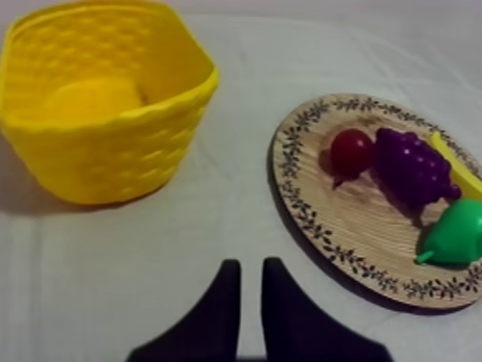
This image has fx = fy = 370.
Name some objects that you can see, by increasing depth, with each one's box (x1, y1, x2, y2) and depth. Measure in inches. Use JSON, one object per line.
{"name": "purple toy grapes", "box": [374, 127, 461, 210], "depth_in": 14.4}
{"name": "red toy cherry", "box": [330, 129, 374, 178], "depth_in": 15.2}

